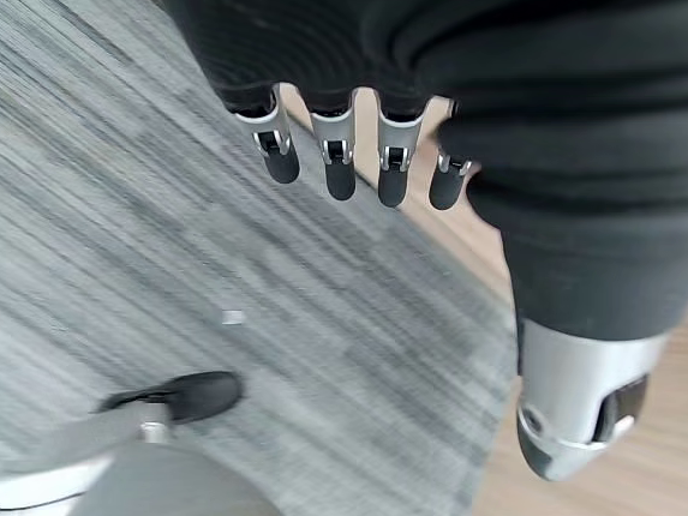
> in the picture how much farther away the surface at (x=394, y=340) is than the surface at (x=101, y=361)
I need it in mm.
114 mm.
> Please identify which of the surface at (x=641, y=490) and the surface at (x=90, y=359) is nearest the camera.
The surface at (x=641, y=490).
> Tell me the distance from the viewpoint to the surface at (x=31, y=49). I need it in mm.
587 mm.
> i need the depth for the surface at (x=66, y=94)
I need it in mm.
589 mm.
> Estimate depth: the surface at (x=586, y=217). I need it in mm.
52 mm.
